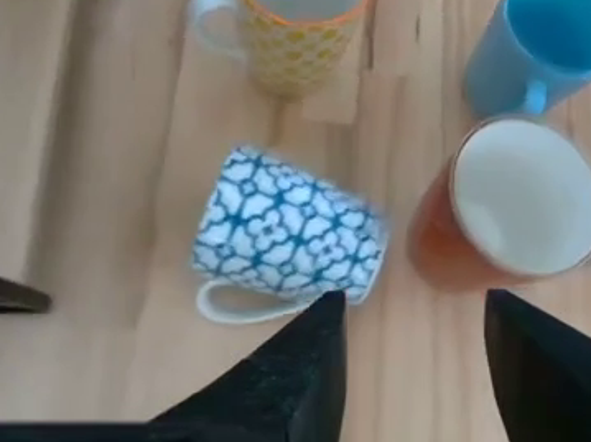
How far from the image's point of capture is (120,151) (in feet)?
1.296

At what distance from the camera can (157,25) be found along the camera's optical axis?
0.425 meters

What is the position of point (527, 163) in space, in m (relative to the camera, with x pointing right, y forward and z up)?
(0.132, 0.287, 0.033)

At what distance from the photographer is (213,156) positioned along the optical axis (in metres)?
0.399

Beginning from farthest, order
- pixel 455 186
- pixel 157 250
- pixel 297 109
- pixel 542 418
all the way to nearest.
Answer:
pixel 297 109 → pixel 157 250 → pixel 455 186 → pixel 542 418

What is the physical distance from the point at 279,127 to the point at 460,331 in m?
0.203

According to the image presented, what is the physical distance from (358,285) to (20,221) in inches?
7.80

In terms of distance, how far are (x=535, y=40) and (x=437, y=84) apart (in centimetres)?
8.5

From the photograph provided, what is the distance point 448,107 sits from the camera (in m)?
0.425

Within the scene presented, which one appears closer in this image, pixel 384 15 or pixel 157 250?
pixel 157 250

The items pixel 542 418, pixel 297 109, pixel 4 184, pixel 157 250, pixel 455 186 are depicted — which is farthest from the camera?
pixel 297 109

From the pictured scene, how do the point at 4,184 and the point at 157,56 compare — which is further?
the point at 157,56

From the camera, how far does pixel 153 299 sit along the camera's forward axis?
369 mm

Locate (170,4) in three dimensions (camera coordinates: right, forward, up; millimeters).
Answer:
(-95, 430, 169)

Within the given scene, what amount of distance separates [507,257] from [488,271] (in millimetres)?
17

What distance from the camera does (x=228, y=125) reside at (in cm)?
40.6

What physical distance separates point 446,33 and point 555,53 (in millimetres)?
95

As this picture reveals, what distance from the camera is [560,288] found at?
0.390 metres

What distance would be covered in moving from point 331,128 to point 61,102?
0.627ft

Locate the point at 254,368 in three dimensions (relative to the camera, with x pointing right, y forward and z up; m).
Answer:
(-0.005, 0.073, -0.020)

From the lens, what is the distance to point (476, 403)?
0.363m

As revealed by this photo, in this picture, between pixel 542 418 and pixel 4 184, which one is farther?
pixel 4 184

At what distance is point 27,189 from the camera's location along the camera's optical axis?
0.338 meters
